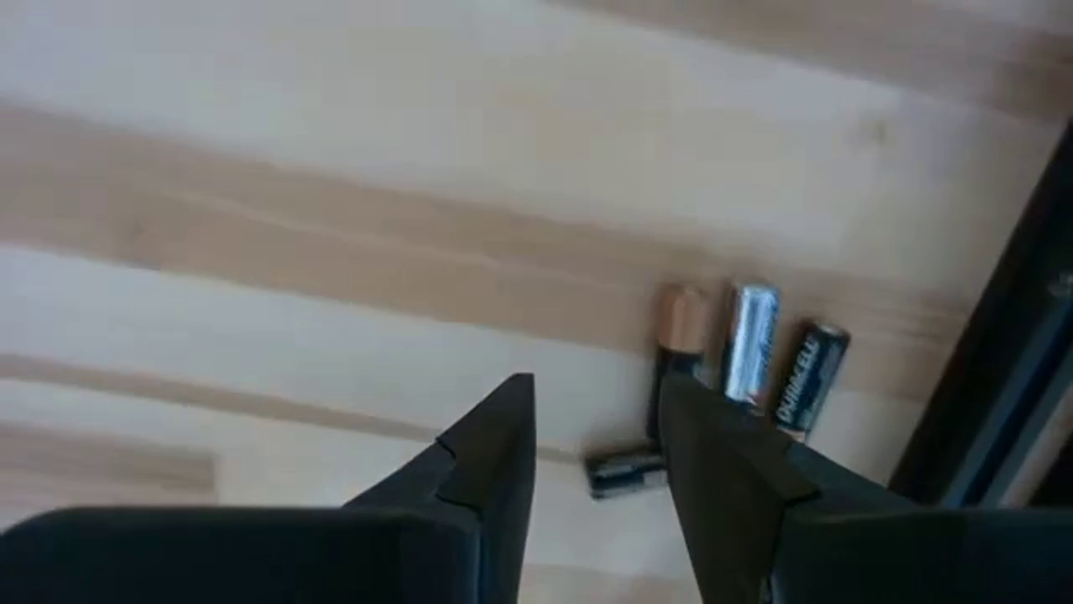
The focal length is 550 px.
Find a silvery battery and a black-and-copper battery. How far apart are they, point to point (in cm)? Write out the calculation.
Silvery battery: pixel (755, 296), depth ≈ 15.7 cm
Black-and-copper battery: pixel (825, 338), depth ≈ 16.4 cm
Gap across the image ≈ 2.7 cm
Depth gap = 16.4 - 15.7 = 0.7 cm
Distance = √(gap across the image² + depth gap²) = √(2.7² + 0.7²) = 2.8 cm
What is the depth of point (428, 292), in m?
0.162
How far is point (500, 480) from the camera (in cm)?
6.7
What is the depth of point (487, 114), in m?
0.146
